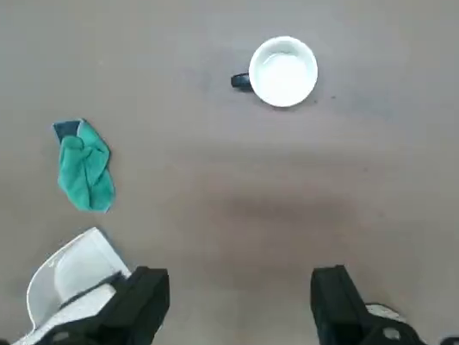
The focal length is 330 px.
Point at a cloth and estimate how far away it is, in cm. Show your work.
Pixel: (85, 166)
Edges: (79, 120), (89, 211)
Apparent size = √((89 - 79)² + (211 - 120)²) = 92 px
Physical size ≈ 15.7 cm
Distance = focal length × physical size / apparent size = 330 × 15.7 / 92 = 56.3 cm
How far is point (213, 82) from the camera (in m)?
0.553
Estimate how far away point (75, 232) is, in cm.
61.7
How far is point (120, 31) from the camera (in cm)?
54.0
